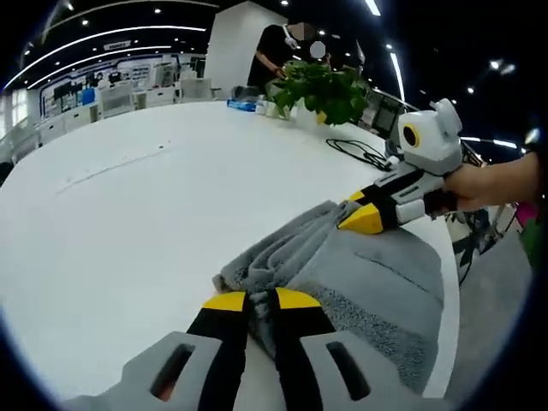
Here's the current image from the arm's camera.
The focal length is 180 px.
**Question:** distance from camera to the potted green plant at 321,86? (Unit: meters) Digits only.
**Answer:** 0.475

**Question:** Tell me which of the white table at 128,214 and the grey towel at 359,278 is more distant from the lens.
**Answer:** white table

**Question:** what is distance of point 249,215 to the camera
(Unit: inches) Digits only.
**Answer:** 7.8

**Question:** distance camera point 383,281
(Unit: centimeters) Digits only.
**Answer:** 12.3

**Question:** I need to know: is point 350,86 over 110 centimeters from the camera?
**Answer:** no

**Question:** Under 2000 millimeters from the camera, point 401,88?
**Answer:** no

